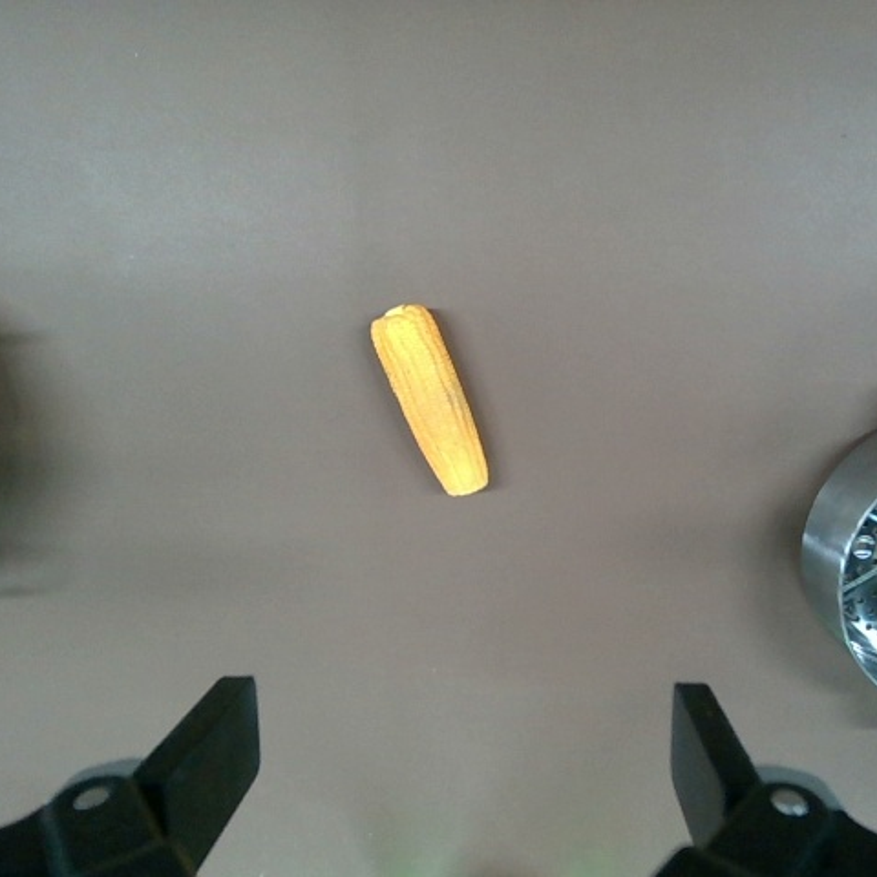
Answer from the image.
Q: Left/right offset of the corn at (406, 337) with respect to the end effector?
A) right by 7 cm B) left by 7 cm
A: B)
Q: Depth estimate for the corn at (406, 337), please.
A) 53 cm B) 17 cm C) 30 cm
A: A)
Q: Based on the hand-eye camera, up or down to aim at the corn at (406, 337)?
A) up B) down
A: A)
